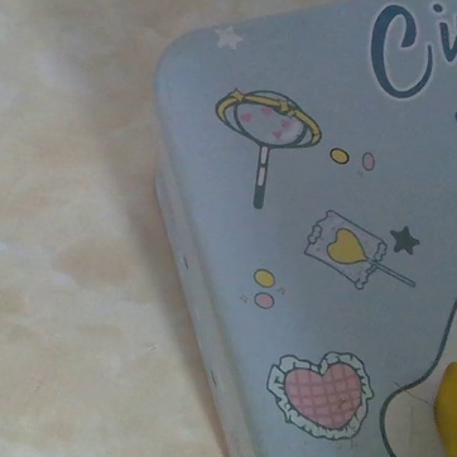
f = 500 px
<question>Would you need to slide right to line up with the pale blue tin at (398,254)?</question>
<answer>yes</answer>
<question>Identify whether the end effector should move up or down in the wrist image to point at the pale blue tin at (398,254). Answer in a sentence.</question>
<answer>To face the pale blue tin at (398,254) head-on, the arm should shift in its camera frame up.</answer>
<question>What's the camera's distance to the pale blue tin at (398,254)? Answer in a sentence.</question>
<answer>The pale blue tin at (398,254) sits 10 centimetres from the camera.</answer>
